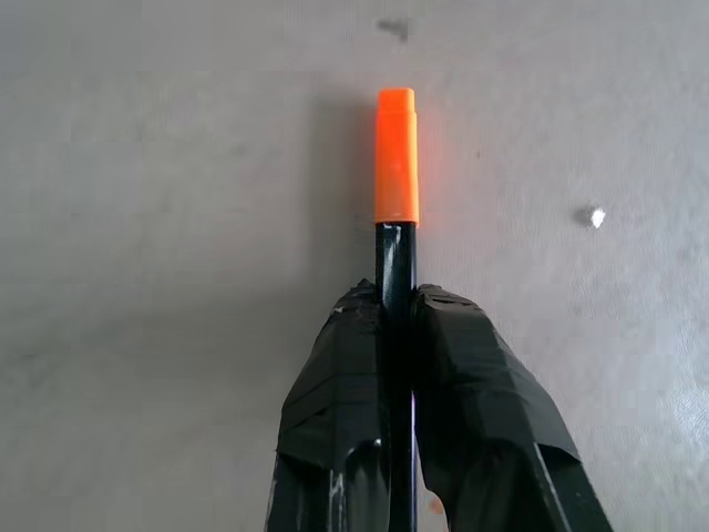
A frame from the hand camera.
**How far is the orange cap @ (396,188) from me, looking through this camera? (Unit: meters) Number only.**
0.102

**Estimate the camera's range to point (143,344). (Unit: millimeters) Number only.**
98

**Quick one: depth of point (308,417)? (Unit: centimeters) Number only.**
6.1

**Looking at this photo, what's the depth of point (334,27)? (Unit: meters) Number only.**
0.115

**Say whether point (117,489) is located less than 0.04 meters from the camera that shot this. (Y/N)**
N

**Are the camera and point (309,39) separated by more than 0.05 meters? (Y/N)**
Y

